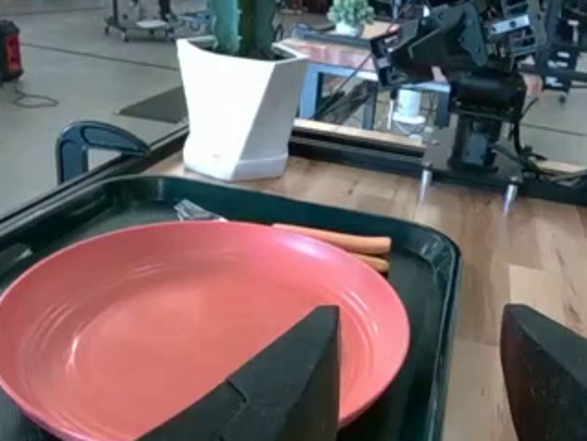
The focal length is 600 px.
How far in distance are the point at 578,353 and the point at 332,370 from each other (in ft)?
0.118

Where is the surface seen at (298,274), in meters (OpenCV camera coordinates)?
(0.005, 0.043, 0.473)

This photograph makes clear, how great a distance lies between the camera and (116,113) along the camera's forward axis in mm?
3732

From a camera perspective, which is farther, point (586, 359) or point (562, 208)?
point (562, 208)

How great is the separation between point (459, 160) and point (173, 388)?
0.497 m

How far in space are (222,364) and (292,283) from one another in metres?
0.105

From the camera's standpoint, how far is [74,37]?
5.224 metres

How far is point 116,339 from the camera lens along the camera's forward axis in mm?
400

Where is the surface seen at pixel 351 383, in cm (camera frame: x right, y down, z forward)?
(3.5, 9.8, 35.5)

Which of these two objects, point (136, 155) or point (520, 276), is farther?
point (136, 155)

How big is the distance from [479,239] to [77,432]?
432mm

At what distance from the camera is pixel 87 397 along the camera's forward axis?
13.52 inches

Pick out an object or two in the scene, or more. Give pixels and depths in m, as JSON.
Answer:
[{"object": "plate", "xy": [180, 327], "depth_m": 0.416}]

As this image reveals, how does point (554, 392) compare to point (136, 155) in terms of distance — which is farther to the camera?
point (136, 155)

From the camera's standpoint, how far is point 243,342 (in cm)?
40.4

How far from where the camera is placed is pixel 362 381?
34.7 cm

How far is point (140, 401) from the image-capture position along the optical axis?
0.346 metres

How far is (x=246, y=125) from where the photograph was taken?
66.0cm
